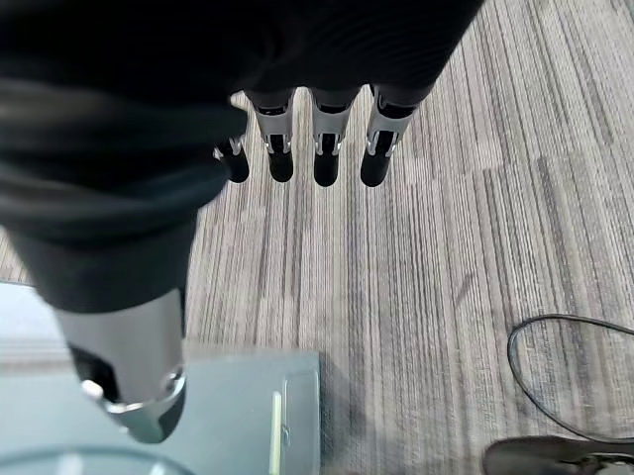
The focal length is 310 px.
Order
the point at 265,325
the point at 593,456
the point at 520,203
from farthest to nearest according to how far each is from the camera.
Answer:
the point at 265,325 → the point at 520,203 → the point at 593,456

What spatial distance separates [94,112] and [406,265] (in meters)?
0.512

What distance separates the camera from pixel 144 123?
0.151ft

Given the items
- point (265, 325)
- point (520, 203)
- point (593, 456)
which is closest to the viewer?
point (593, 456)

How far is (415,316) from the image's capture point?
48.8 centimetres

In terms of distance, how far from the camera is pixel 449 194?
514 mm

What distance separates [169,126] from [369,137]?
10.2cm

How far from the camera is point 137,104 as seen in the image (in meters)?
0.045

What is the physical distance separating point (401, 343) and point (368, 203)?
251mm

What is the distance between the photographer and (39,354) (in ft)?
0.755

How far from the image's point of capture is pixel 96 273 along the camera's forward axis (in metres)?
0.055

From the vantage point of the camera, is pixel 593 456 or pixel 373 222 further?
pixel 373 222

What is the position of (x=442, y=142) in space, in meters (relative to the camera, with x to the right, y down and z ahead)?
(0.244, -0.193, 0.546)

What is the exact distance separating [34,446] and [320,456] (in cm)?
41.7

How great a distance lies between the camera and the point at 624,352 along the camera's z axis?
374 mm

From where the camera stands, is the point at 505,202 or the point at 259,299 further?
the point at 259,299

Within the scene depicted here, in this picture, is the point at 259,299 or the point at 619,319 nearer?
the point at 619,319

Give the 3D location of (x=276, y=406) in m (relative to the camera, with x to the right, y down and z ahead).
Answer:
(-0.032, 0.197, 0.402)

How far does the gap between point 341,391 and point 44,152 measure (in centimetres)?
53.6

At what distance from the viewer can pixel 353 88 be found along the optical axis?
8.1cm

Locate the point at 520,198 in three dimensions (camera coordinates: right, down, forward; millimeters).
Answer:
(325, -81, 468)

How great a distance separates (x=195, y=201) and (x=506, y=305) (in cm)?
49.5

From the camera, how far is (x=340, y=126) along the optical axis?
13.7 cm
